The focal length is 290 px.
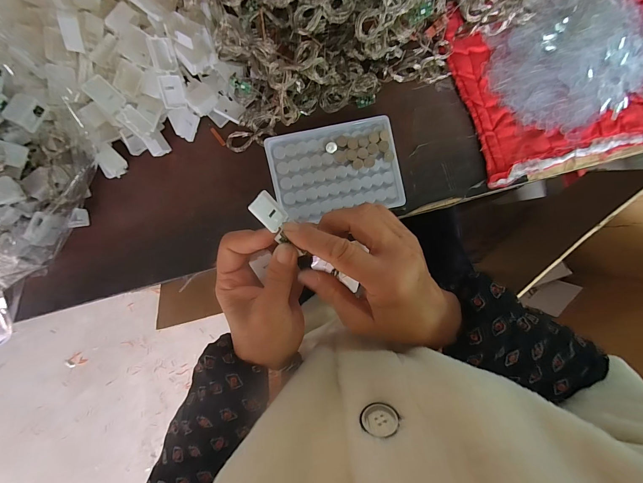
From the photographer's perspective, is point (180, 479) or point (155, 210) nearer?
point (180, 479)

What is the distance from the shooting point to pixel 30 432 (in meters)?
1.005

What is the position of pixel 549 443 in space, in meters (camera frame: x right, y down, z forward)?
(0.129, 0.113, 0.165)

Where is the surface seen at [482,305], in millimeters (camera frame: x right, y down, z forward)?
(130, 51, 235)

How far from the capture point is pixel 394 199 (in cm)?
30.7

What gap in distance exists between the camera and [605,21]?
0.296 metres

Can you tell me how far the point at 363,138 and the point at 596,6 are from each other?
277 millimetres

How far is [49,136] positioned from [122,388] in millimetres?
1066

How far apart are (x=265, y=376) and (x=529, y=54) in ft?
1.346

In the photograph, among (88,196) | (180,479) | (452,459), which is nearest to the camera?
(452,459)

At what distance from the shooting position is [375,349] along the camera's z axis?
24.3 centimetres

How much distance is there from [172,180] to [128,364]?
0.996m

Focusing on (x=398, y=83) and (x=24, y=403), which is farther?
(x=24, y=403)

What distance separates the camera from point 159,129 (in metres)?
0.304

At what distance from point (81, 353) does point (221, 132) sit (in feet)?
3.696

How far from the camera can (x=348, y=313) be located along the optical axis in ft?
0.724

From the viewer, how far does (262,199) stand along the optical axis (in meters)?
0.215

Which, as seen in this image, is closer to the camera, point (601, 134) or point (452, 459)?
point (452, 459)

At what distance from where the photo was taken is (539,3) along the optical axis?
0.309 metres

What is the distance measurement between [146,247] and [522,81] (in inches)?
17.12

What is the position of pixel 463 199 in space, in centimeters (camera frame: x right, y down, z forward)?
(15.7, -4.7, 32.3)

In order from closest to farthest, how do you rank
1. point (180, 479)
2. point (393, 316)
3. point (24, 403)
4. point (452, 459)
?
point (452, 459) < point (393, 316) < point (180, 479) < point (24, 403)

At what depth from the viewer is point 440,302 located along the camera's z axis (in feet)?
0.766
